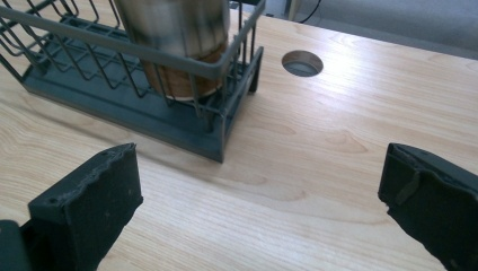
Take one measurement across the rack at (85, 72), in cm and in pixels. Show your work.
Real span ~ 24.5 cm
Edges: (18, 80), (257, 80)
Span in the image = 257 - 18 = 239 px
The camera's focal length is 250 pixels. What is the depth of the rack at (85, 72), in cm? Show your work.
Depth = focal length * real span / span in the image = 250 * 24.5 / 239 = 25.6 cm
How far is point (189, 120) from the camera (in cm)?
21.6
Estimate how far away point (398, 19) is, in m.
1.60
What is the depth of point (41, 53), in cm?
25.4
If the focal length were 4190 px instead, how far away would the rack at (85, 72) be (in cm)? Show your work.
Depth = focal length * real span / span in the image = 4190 * 24.5 / 239 = 429.5 cm
